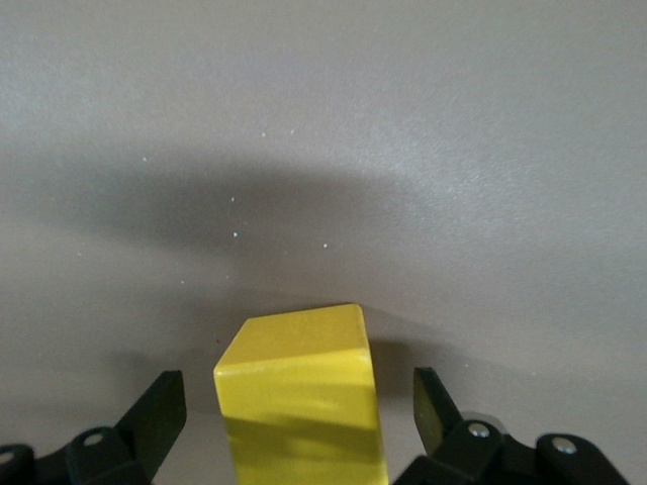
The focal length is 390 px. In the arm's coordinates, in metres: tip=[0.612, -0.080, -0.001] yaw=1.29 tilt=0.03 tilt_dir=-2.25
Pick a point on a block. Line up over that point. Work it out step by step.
Block: pixel (304, 388)
Where the gripper would land: (300, 386)
Error right in the image ~ 0.005 m
Error up in the image ~ 0.018 m
Image right, in the arm's axes = (cos(yaw), sin(yaw)) = (cos(1.29), sin(1.29)) = (0.277, 0.961)
Image up, in the arm's axes = (-sin(yaw), cos(yaw)) = (-0.961, 0.277)
Move = error right * image right + error up * image up = 0.005 * (0.277, 0.961) + 0.018 * (-0.961, 0.277) = (-0.016, 0.010) m
Goal = tip + move = (0.612, -0.080) + (-0.016, 0.010) = (0.596, -0.070) m
Length of the move = sqrt((-0.016)**2 + 0.010**2) = 0.019 m
Lined up before the move (within 0.02 m)? 0.019 < 0.02, so yes
